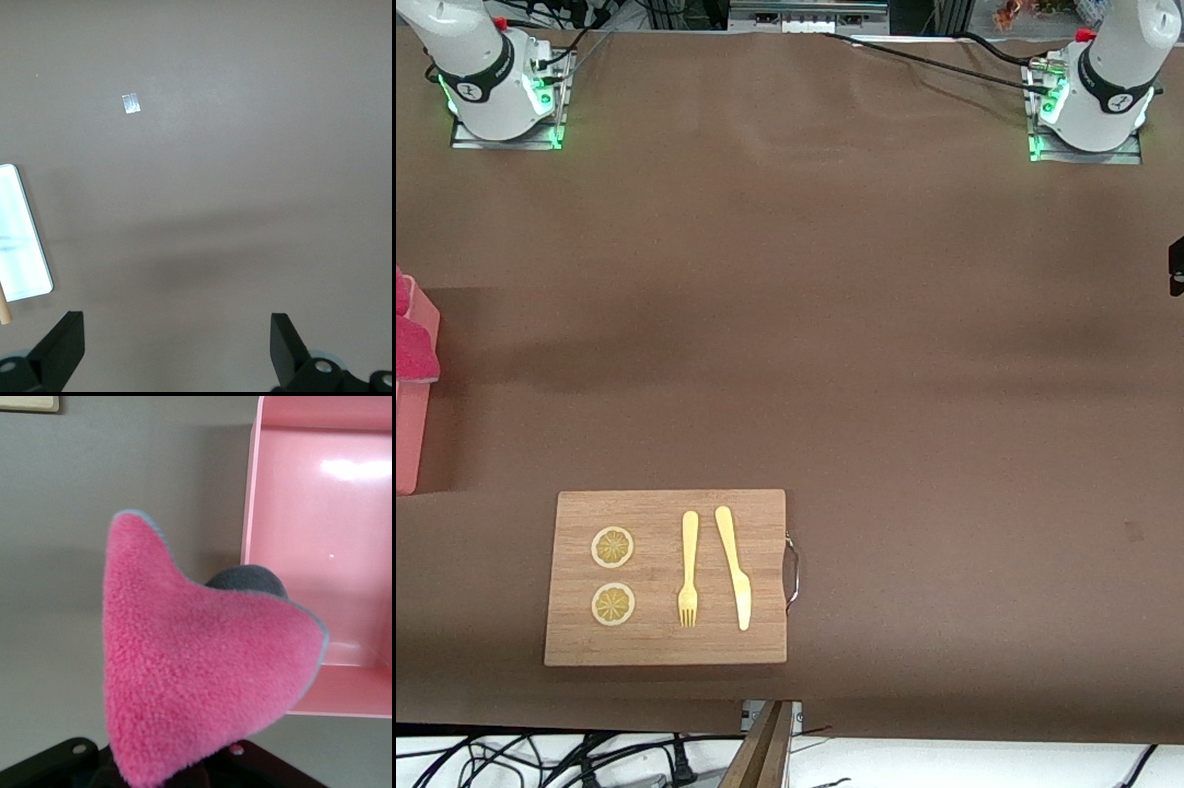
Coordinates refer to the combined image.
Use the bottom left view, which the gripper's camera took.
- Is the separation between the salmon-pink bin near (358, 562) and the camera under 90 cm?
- Yep.
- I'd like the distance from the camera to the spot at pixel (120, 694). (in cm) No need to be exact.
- Looks like 10 cm.
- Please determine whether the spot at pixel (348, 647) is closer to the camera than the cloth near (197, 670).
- Nope.
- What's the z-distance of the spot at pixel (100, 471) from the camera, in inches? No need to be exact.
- Close to 15 in.
